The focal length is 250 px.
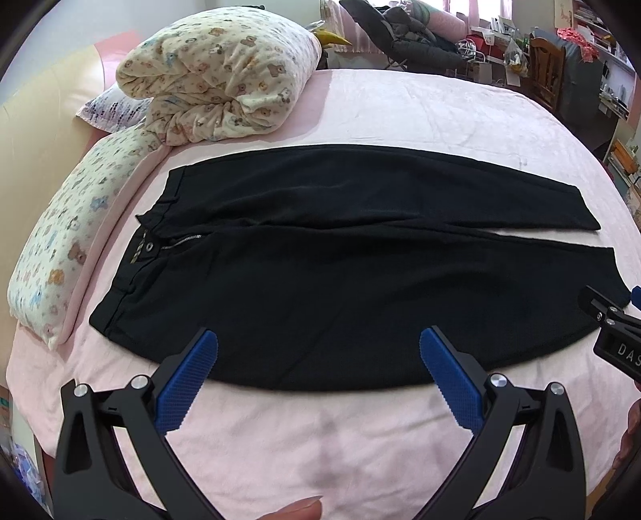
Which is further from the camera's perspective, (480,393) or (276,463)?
(276,463)

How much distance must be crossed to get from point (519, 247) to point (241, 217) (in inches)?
16.13

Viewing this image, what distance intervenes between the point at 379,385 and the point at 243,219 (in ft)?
0.89

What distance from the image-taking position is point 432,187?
353 mm

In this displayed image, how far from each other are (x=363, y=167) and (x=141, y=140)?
55.7cm

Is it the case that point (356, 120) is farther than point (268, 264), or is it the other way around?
point (356, 120)

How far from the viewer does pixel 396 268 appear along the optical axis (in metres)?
0.28

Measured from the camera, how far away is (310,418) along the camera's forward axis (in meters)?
0.20

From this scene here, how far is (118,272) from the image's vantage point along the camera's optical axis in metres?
0.30

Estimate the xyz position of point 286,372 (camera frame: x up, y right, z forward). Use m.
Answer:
(-0.109, -0.031, 0.223)

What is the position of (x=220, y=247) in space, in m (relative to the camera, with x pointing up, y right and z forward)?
(0.020, -0.130, 0.308)

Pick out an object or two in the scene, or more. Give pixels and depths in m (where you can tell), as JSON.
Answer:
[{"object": "rolled bear-print quilt", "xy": [216, 80], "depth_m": 0.409}, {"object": "matching pillow", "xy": [60, 256]}, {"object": "pink bed sheet", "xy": [321, 432], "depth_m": 0.193}]

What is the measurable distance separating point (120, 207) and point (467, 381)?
2.026ft

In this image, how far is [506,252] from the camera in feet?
0.87

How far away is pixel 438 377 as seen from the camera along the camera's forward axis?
0.09 m

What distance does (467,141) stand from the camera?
43.8 cm

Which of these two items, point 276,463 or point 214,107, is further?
point 214,107

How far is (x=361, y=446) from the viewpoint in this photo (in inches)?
7.09
